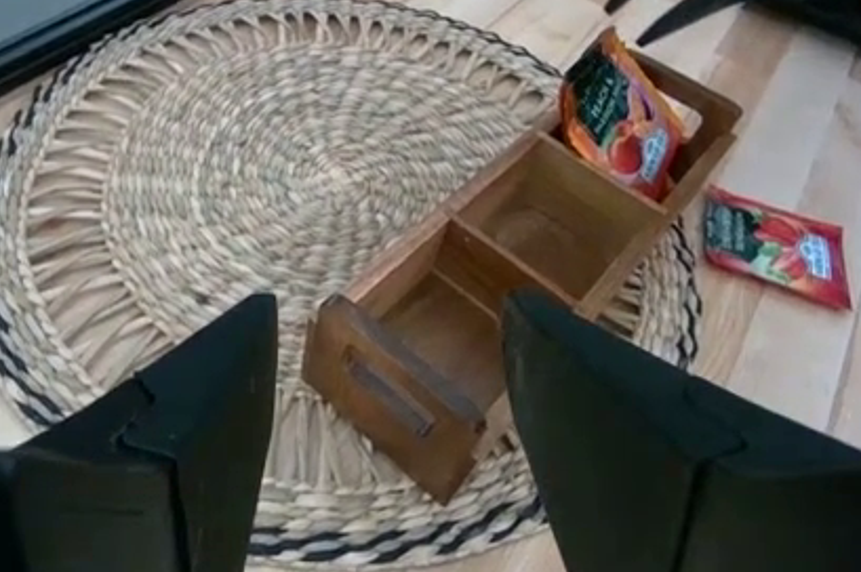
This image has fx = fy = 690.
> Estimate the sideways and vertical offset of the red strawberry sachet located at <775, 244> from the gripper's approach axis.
Right: 9.2 inches and down: 3.6 inches
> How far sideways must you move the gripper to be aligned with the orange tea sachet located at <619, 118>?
Right: 5.2 inches
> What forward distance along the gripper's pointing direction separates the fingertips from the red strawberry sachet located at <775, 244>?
9.8 inches
